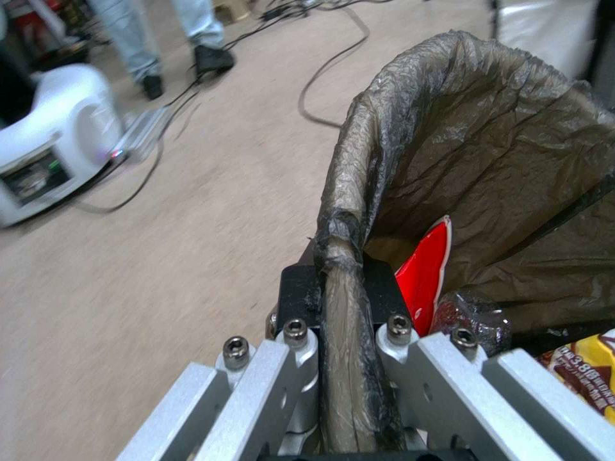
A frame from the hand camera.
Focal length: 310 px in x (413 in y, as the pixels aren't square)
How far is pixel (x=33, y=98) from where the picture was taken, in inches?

Looks like 43.0 in.

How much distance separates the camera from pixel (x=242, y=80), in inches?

Roughly 55.2 in from the viewpoint.

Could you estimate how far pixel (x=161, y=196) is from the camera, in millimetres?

Approximately 1000 mm.

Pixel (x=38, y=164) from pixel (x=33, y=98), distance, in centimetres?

Roughly 20.7 cm.

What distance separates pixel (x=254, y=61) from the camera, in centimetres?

I'd estimate 150.7 cm.

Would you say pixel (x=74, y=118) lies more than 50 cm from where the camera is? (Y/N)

Y

